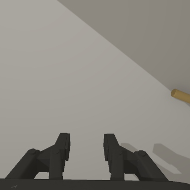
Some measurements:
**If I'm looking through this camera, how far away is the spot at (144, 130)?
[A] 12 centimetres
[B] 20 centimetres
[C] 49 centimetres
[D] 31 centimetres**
[B]

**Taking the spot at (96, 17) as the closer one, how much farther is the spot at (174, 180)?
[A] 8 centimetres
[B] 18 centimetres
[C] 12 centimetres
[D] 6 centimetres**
[A]

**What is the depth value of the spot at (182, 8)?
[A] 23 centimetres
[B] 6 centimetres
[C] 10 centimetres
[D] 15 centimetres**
[D]

